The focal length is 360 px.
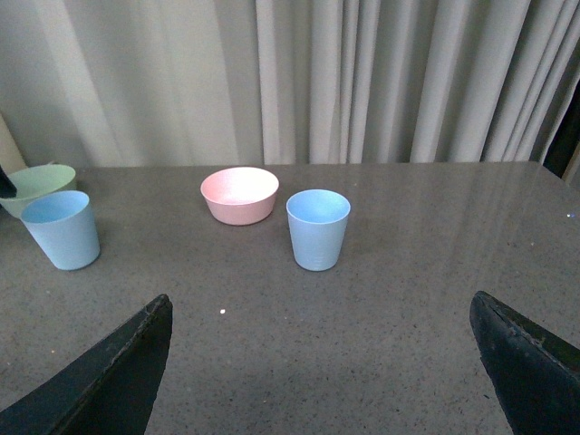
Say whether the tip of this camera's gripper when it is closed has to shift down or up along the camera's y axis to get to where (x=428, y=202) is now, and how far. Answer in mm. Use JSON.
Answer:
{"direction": "up", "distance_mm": 55}

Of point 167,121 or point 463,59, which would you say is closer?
point 463,59

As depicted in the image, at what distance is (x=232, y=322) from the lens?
38.9cm

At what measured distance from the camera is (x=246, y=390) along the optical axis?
324 mm

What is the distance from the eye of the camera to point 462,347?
1.180 ft

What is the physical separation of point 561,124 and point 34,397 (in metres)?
0.848

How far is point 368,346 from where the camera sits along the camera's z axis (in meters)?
0.362

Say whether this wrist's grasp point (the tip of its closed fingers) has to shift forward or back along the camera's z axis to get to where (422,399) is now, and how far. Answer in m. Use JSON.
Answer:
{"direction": "forward", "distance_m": 0.214}

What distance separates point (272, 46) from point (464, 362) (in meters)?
0.525

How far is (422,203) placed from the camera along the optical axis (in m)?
0.599

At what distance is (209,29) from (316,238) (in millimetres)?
409

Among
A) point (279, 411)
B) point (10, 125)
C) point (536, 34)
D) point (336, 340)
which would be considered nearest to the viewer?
point (279, 411)

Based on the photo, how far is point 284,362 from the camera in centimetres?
34.8

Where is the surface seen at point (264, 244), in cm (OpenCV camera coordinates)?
(-3.7, 3.1, 50.7)

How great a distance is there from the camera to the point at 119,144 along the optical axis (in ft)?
2.299

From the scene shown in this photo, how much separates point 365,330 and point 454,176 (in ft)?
1.419

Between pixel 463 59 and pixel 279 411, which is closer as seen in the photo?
pixel 279 411

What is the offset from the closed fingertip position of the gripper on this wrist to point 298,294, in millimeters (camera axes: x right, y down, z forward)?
(2, 62, 325)

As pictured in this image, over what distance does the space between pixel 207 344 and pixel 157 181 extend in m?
0.401

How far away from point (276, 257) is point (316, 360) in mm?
164

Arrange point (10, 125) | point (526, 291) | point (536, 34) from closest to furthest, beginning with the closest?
point (526, 291) < point (536, 34) < point (10, 125)

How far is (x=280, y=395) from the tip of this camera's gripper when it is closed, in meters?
0.256

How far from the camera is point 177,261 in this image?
47.8 centimetres

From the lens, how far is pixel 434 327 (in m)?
0.381

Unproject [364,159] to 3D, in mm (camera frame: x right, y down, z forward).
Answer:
(154, -128, 745)

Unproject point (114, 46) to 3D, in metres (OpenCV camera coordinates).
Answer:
(-0.300, -0.299, 0.611)

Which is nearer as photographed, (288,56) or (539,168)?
(288,56)
